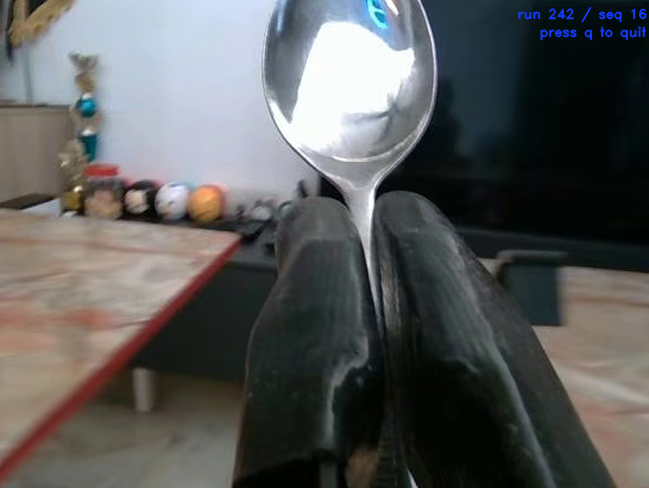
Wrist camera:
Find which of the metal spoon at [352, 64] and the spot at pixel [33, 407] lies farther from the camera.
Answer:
The spot at pixel [33, 407].
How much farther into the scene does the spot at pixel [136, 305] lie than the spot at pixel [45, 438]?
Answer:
About 18.1 centimetres.
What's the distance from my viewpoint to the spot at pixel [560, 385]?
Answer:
About 7.0 centimetres.
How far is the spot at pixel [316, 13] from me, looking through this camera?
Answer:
About 10.7 centimetres.
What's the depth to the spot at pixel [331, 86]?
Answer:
About 10.9 centimetres.
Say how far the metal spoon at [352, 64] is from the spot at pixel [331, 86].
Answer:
About 0.7 centimetres.
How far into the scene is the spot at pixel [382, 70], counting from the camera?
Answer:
About 11.0 centimetres.
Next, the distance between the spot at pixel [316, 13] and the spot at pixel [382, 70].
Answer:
About 2.0 centimetres.
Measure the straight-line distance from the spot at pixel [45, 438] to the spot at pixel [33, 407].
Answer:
About 2.6 centimetres.
